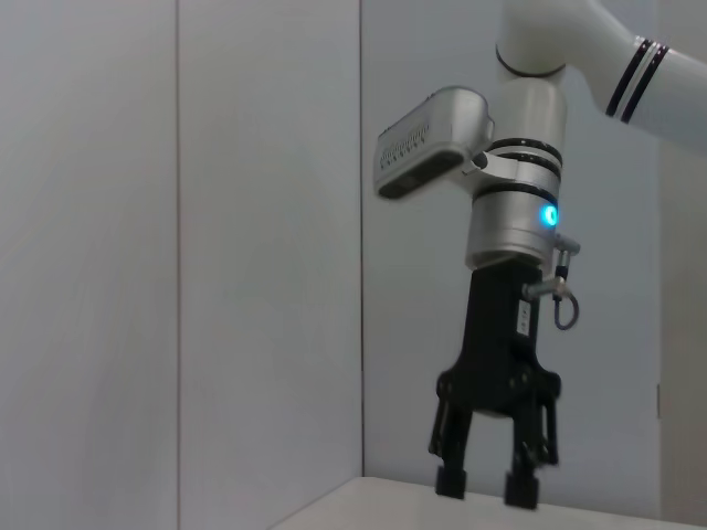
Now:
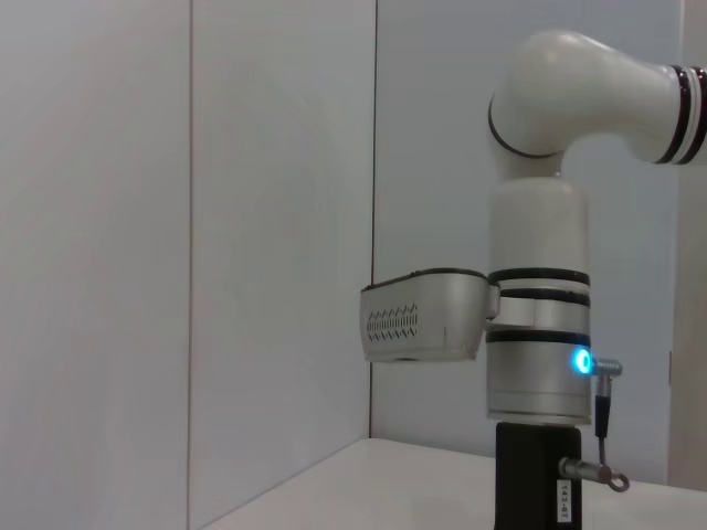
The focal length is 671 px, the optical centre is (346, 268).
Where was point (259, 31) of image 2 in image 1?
[246, 79]
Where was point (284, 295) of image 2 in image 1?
[274, 335]
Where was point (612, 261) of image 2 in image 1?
[598, 295]
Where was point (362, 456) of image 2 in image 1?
[356, 495]
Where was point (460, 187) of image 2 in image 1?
[447, 224]
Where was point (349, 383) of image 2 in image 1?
[341, 421]
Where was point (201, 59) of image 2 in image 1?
[189, 108]
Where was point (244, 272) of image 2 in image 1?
[234, 314]
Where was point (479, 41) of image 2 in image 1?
[462, 83]
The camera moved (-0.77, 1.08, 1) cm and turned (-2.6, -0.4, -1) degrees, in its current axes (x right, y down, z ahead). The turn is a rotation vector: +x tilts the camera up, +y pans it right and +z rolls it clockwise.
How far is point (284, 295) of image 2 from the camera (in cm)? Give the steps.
In image 1: (274, 335)
Lens distortion: small
Without the rotation = (274, 335) rotated by (2.6, 0.4, 1) degrees = (278, 303)
Disparity in y = 303 - 295 = 8 px, too small to triangulate
Depth ≈ 76.6 cm
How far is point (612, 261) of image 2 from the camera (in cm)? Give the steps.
In image 1: (598, 295)
Lens distortion: small
Without the rotation = (598, 295) rotated by (2.6, 0.4, 1) degrees = (603, 269)
Disparity in x = 603 - 612 = -9 px, too small to triangulate
Depth ≈ 84.5 cm
